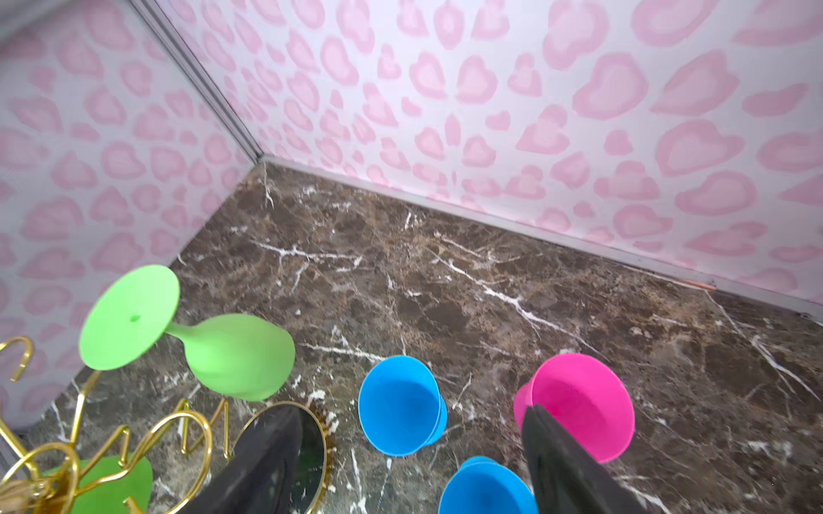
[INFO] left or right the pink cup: Right.
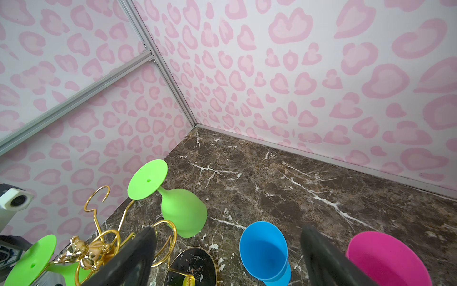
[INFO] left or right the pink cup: Right.
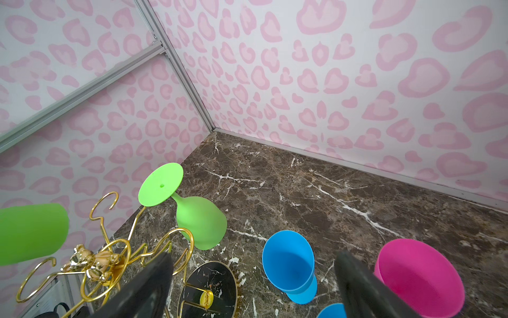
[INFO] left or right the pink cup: Right.
